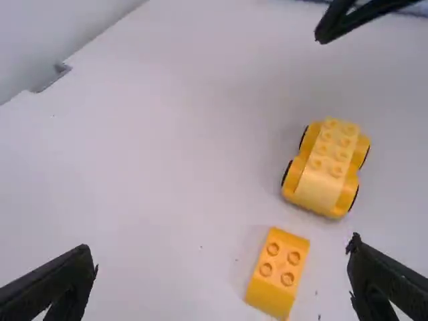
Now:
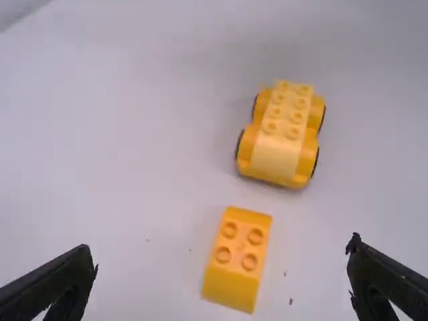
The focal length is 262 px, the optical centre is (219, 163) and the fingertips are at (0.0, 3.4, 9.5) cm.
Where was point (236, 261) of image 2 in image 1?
[276, 276]
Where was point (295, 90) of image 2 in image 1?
[342, 130]
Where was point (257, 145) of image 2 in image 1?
[302, 178]
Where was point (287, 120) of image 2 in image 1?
[333, 157]
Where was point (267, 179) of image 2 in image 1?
[309, 208]
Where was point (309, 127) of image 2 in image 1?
[351, 165]
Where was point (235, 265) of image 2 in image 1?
[275, 280]
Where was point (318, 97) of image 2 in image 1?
[364, 138]
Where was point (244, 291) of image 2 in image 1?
[281, 303]
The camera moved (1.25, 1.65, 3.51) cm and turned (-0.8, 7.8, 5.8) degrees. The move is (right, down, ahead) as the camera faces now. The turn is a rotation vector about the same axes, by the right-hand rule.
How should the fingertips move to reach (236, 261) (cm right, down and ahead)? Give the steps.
Same point in image 1: (276, 276)
Lens distortion: small
Without the rotation = (276, 276) rotated by (0.8, -7.8, -5.8) degrees = (250, 265)
Shift in x = 250 - 236 = 14 px
Pixels from centre = 250 - 219 = 31 px
Depth = (focal length * move right - pixels from centre * move ahead) / shift = (262 * 1.25 - 31 * 3.51) / 14 = (327.5 - 108.81) / 14 = 218.69 / 14 = 15.6 cm
Right of the camera = (x - centre x) * depth / focal length = (236 - 219) * 15.6 / 262 = 1.0 cm
Down from the camera = (y - centre y) * depth / focal length = (261 - 163) * 15.6 / 262 = 5.8 cm
From the fingertips = (right, down, depth) - fingertips = (1.0, 5.8, 15.6) - (0.0, 3.4, 9.5) = (1.0, 2.4, 6.1) cm
Would the fingertips close on that exact spot? no
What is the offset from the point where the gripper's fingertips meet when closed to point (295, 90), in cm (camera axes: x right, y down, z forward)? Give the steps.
Same point in image 1: (342, 130)
Lens distortion: small
Without the rotation = (342, 130) rotated by (0.8, -7.8, -5.8) degrees = (297, 118)
Shift in y = 118 - 90 = 28 px
Pixels from centre = 118 - 163 = -45 px
Depth = (focal length * move down - pixels from centre * move ahead) / shift = (262 * 1.65 - (-45) * 3.51) / 28 = (432.3 - (-157.95)) / 28 = 590.25 / 28 = 21.1 cm
Right of the camera = (x - centre x) * depth / focal length = (295 - 219) * 21.1 / 262 = 6.1 cm
Down from the camera = (y - centre y) * depth / focal length = (90 - 163) * 21.1 / 262 = -5.9 cm
From the fingertips = (right, down, depth) - fingertips = (6.1, -5.9, 21.1) - (0.0, 3.4, 9.5) = (6.1, -9.3, 11.6) cm
Would the fingertips close on that exact spot? no
